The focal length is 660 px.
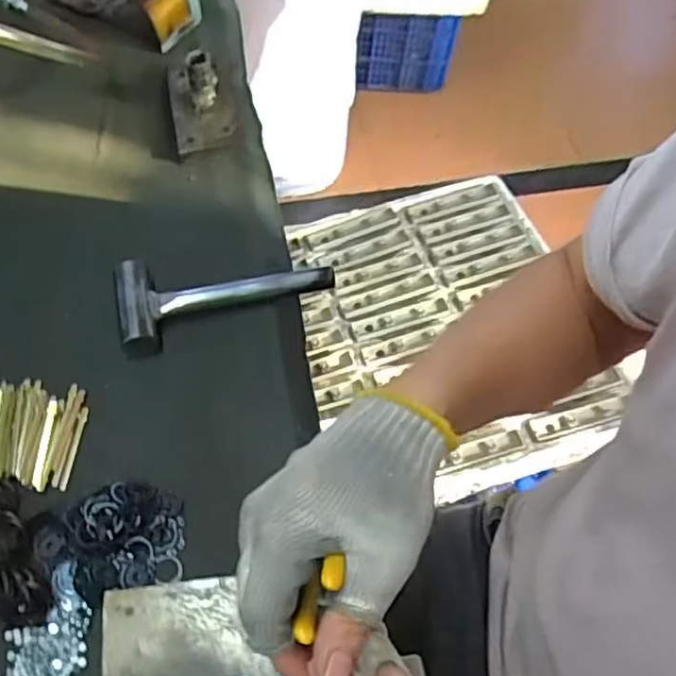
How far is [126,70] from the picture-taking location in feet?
2.339

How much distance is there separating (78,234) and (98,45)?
247mm

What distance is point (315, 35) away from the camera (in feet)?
4.761

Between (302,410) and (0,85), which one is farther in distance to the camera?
(0,85)

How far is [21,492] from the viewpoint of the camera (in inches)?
17.59

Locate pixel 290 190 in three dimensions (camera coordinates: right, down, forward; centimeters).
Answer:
(-12.5, -33.7, 163.9)

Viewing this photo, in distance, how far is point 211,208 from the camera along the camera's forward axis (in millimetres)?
607

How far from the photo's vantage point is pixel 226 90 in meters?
0.671

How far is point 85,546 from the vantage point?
1.360ft

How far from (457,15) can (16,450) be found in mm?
1578

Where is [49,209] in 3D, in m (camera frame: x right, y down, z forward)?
(-0.264, -0.115, 0.594)

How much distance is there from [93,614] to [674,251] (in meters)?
0.391

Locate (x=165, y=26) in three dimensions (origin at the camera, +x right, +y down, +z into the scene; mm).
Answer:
(-185, -316, 727)

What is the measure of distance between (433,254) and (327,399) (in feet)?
1.065

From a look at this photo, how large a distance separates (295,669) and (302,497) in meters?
0.083

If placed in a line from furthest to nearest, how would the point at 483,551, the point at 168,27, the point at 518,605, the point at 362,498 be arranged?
the point at 168,27 → the point at 483,551 → the point at 518,605 → the point at 362,498

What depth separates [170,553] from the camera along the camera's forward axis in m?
0.431

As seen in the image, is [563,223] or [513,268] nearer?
[513,268]

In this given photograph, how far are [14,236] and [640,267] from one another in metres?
0.479

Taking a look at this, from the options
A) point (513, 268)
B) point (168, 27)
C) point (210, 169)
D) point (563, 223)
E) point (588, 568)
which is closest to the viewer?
point (588, 568)

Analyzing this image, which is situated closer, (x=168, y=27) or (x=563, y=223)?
(x=168, y=27)

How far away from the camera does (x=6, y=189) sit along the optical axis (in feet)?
2.008

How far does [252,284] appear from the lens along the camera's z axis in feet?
1.785
